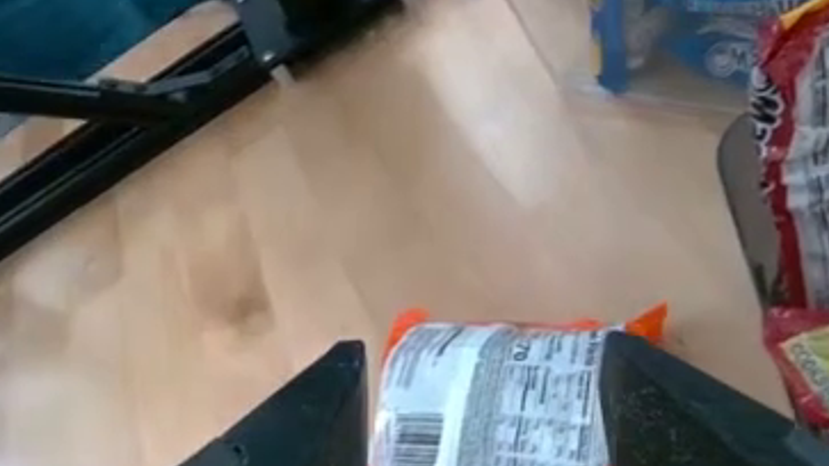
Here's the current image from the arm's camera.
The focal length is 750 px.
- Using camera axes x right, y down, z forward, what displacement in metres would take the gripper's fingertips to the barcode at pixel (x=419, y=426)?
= (-0.008, 0.050, 0.178)
